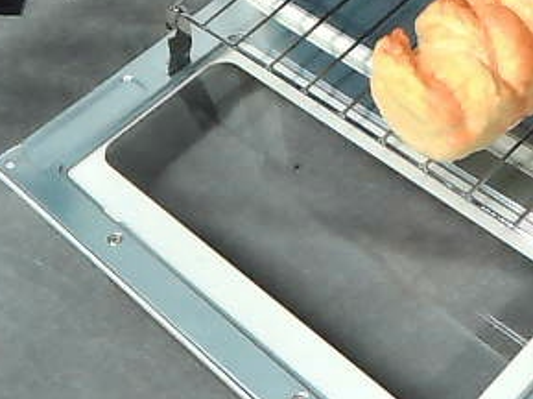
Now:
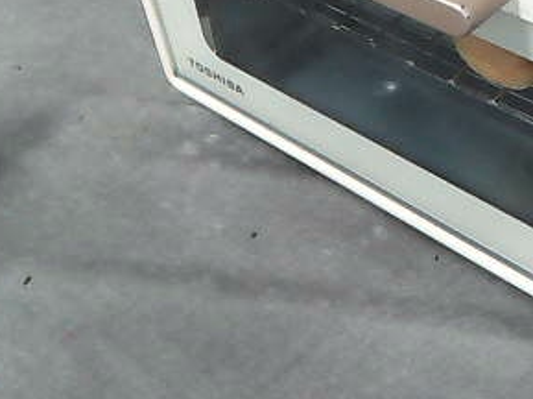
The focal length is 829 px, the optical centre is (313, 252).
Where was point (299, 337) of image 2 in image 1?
[339, 272]
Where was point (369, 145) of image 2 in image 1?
hidden
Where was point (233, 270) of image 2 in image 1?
[274, 204]
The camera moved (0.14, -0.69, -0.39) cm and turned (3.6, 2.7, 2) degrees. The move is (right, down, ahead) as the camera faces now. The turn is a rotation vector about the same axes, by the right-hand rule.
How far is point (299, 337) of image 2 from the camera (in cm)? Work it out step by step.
Match in image 1: (339, 272)
Lens distortion: small
With the camera's turn undone = (339, 272) rotated by (-3.6, -2.7, -2) degrees = (302, 324)
Disparity in y = 324 - 337 = -13 px
Pixels from centre = 324 - 252 = 72 px
Depth = (focal length * move down - pixels from centre * move ahead) / disparity = (829 * (-0.69) - 72 * (-0.39)) / (-13) = (-572.01 - (-28.08)) / (-13) = -543.93 / (-13) = 41.8 cm
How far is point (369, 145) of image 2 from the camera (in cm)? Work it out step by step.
Match in image 1: hidden, so can't triangulate
Depth by eye ≈ 41.2 cm
